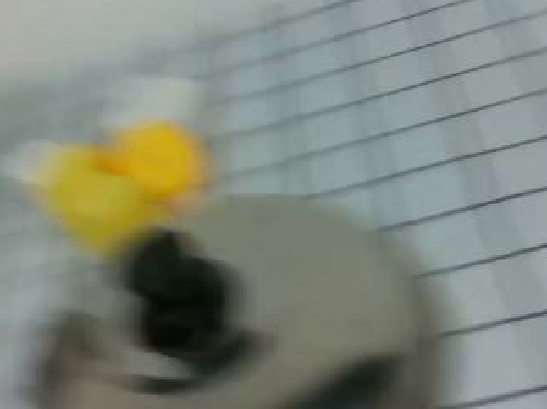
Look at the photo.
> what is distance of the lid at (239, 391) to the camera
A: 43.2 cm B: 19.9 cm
A: 43.2 cm
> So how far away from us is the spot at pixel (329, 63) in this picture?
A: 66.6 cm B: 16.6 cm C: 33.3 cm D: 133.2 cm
A: 66.6 cm
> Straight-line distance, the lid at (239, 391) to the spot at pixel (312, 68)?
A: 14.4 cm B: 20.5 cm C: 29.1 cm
C: 29.1 cm
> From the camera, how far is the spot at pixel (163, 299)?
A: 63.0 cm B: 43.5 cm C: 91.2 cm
B: 43.5 cm
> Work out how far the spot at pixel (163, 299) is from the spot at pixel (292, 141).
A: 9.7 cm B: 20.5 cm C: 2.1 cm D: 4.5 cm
B: 20.5 cm
